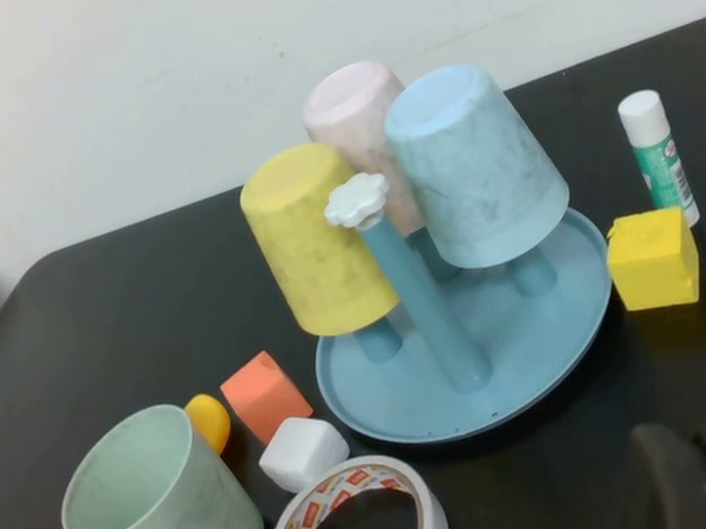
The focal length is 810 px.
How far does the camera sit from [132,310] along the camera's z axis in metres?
0.632

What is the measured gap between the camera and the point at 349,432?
0.417 metres

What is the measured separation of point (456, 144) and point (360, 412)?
0.496 ft

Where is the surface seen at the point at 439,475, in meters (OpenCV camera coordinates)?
(0.040, 0.097, 0.374)

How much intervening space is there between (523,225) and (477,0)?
0.802 feet

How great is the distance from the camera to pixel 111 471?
38.5 cm

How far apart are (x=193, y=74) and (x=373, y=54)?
0.144 metres

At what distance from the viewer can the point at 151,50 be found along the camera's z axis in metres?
0.620

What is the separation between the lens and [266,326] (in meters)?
0.528

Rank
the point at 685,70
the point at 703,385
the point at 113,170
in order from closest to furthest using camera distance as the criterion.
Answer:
the point at 703,385
the point at 685,70
the point at 113,170

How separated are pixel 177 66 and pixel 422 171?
0.337 metres

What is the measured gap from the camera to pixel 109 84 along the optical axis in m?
0.650

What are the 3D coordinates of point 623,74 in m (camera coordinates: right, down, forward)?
(0.173, -0.122, 0.525)

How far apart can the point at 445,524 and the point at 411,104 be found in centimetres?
18.2

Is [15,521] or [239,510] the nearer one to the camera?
[239,510]

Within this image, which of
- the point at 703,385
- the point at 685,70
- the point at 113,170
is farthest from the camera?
the point at 113,170

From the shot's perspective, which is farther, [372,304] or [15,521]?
[15,521]

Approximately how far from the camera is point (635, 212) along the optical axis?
1.423ft

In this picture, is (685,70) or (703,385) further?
(685,70)

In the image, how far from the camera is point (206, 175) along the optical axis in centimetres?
70.0

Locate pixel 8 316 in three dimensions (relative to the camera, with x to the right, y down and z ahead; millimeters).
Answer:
(-308, 47, 733)

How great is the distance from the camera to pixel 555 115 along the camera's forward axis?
20.88 inches

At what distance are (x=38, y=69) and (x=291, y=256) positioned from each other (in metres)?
0.393
